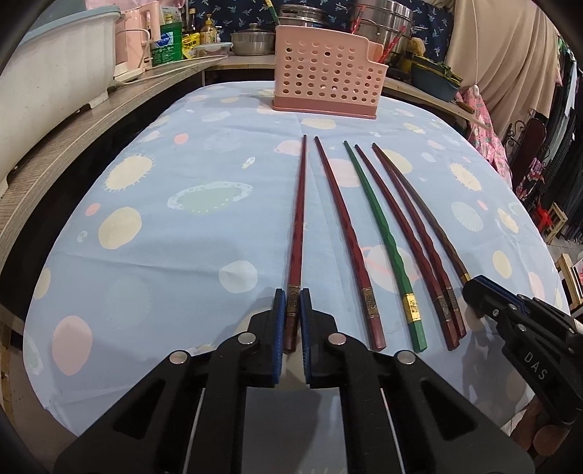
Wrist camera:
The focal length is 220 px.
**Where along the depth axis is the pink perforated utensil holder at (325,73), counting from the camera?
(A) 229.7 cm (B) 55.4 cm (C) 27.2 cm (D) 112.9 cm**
C

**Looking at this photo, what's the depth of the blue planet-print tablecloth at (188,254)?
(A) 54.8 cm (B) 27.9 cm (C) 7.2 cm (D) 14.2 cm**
D

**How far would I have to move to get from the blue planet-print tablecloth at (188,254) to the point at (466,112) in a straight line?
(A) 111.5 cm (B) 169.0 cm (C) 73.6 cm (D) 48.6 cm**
A

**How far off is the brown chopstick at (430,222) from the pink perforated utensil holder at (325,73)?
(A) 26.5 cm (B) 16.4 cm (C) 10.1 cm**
A

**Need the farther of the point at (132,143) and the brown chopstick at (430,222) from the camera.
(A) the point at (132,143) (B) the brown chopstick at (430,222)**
A

